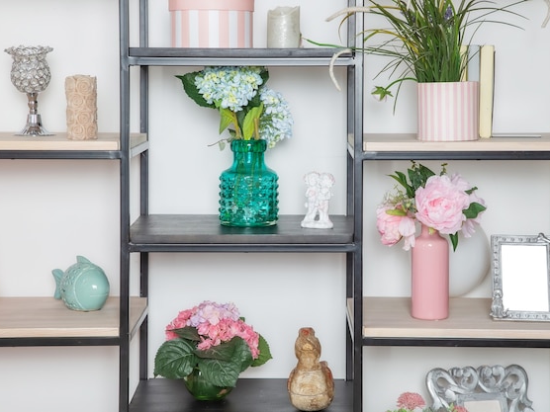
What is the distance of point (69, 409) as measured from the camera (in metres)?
2.79

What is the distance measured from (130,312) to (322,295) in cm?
59

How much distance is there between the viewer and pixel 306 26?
8.87ft

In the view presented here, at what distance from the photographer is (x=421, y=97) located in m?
2.40

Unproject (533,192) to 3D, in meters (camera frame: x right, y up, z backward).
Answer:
(0.75, 0.04, -2.75)

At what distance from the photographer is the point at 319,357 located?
8.26 ft

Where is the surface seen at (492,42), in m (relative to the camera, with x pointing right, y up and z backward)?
(0.62, 0.47, -2.70)

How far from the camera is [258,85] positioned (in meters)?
2.50

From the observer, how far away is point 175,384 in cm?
271

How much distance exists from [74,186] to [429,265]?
1051 mm

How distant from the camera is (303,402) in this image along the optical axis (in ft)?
8.19

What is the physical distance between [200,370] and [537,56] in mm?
1304

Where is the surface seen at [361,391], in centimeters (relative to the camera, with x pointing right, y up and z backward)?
(22, -47, -237)

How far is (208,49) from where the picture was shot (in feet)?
7.66

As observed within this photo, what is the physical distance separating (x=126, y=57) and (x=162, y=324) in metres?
0.86

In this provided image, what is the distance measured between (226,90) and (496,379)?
3.75ft

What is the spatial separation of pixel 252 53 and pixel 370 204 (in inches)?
25.9

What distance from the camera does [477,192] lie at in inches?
108
